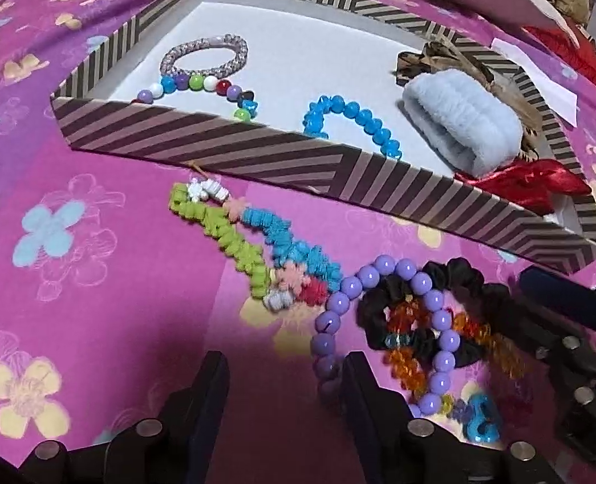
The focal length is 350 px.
[request] Who's closer to the camera, the point at (105, 356) or the plush pale-blue fluffy scrunchie near (459, 117)?
[reply] point at (105, 356)
[request] Please compare the magenta flower-print cloth near (1, 260) and the white floor near (279, 86) and say which is nearer to the camera.
[reply] magenta flower-print cloth
[request] which one closer to camera, the point at (571, 198) or the point at (455, 227)?
[reply] point at (455, 227)
[request] Find the depth of the point at (510, 303). (in centimetres) Just the number.
[reply] 13.1
[request] Please report the distance between the lens and the point at (126, 78). (in centimetres) Just the number.
[reply] 19.8
[request] Tell me: the point at (39, 464) or the point at (464, 233), which is nearer the camera?
[reply] point at (39, 464)
[request] I'd like to know the distance between the magenta flower-print cloth near (1, 260) and the white floor near (279, 86). (in centimetres) Just the number.
[reply] 19.2
